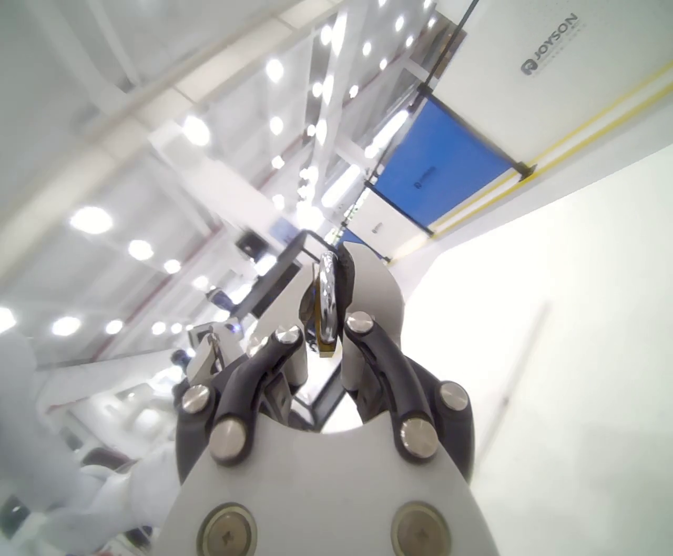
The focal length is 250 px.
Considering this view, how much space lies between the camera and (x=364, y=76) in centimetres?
543.0

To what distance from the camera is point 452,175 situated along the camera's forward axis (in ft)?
8.096

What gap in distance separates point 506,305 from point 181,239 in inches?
224.44

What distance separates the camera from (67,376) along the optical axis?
4209 millimetres

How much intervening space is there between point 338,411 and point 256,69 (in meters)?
4.353

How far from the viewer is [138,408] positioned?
187.92 inches

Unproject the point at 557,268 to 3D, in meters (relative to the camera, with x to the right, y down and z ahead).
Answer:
(0.285, 0.005, 0.309)

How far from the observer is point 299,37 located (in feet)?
11.095

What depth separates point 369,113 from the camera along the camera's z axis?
20.809 ft

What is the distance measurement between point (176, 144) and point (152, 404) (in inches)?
199.45

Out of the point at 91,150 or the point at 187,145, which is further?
the point at 187,145

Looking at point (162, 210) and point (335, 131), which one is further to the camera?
point (335, 131)

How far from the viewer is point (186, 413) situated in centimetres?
6.9

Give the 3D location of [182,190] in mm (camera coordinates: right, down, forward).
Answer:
(-2530, -1238, 4172)

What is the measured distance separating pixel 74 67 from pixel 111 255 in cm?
267.7

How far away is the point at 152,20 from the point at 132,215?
2.537 meters

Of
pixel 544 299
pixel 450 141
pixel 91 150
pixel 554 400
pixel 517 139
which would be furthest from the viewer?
pixel 91 150

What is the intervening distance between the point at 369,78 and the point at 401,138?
14.324 ft

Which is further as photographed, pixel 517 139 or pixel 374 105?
pixel 374 105

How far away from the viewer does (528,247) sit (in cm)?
39.0

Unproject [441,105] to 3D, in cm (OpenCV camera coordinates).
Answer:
(88.0, -128.5, 200.4)

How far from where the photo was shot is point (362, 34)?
4.485 m

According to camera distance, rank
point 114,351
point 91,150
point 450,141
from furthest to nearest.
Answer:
1. point 114,351
2. point 91,150
3. point 450,141
